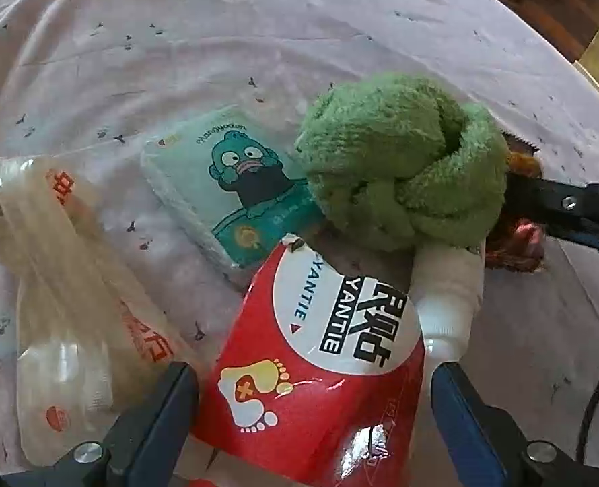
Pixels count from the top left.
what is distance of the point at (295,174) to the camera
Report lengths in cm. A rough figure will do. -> 17cm
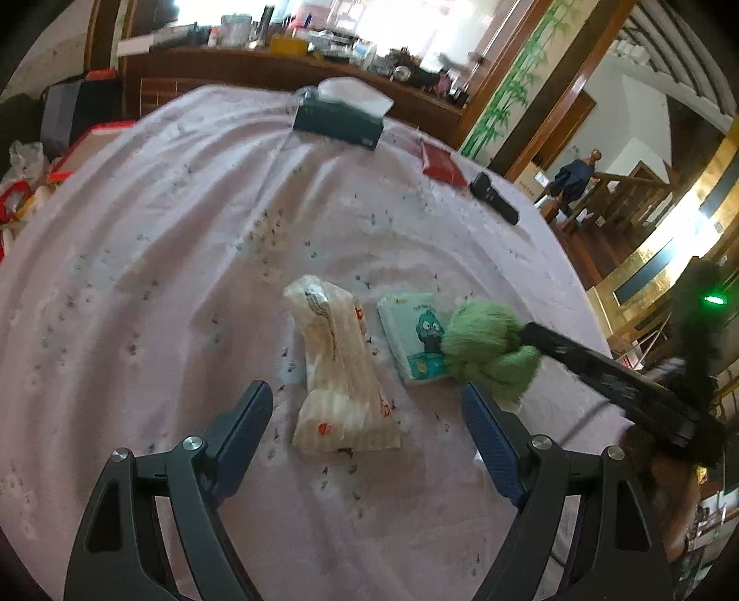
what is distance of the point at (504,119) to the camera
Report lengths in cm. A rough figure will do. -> 78cm
